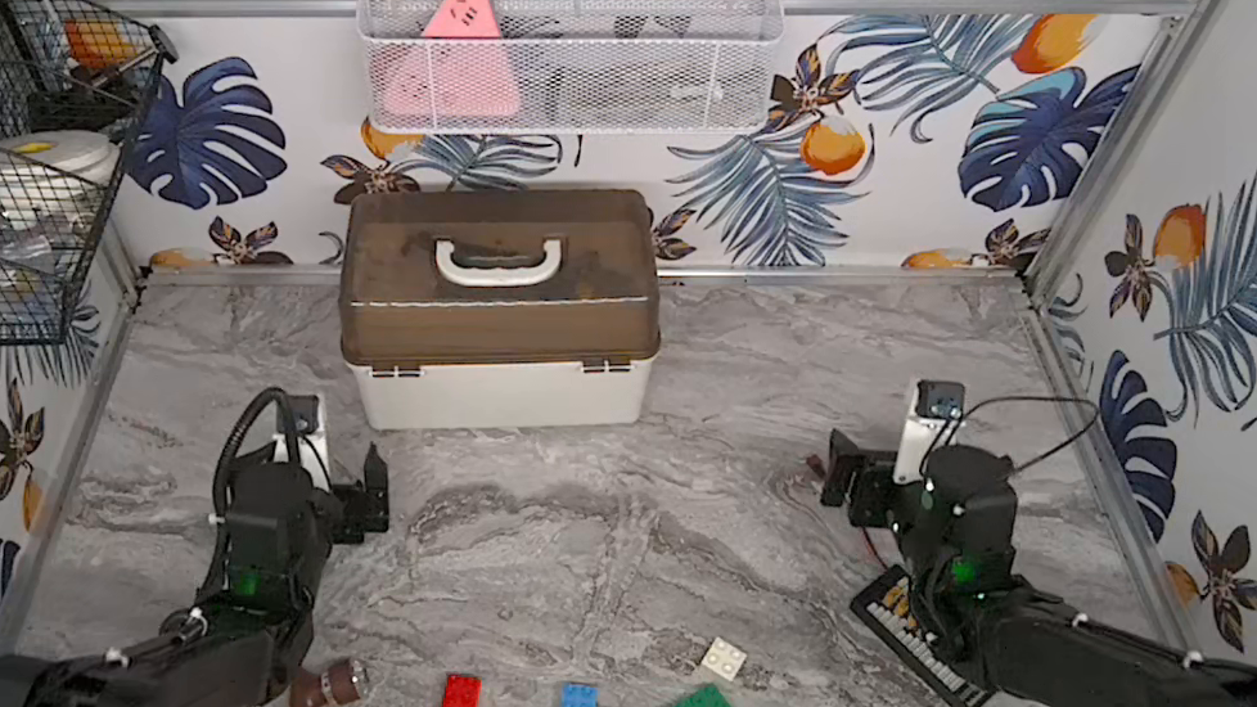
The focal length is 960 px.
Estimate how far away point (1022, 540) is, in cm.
100.1
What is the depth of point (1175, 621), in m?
0.999
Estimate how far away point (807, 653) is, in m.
0.927
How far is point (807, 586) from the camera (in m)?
0.968
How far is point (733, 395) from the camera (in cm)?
111.7
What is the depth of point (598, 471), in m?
1.055
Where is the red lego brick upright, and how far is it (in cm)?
(460, 693), 88.1 cm
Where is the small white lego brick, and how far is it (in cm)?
(722, 657), 90.3 cm
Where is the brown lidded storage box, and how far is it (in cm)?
(500, 319), 95.5 cm
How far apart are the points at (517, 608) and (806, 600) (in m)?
0.289
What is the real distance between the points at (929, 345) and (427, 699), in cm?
73.3
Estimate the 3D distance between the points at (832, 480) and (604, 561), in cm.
25.5
